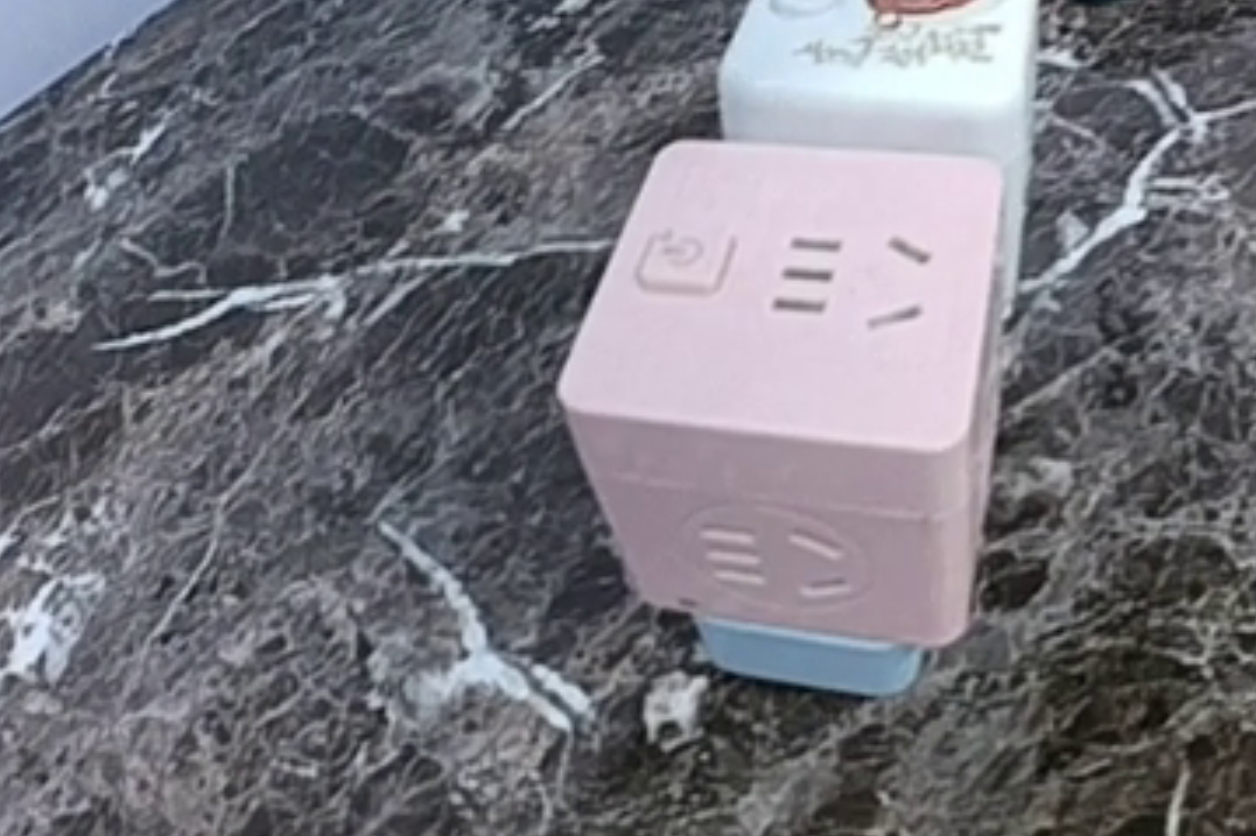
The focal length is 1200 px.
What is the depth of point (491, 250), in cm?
32.0
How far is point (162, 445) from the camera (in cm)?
28.2
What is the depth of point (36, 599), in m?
0.252
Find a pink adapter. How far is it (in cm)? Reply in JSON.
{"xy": [778, 390], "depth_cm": 16.4}
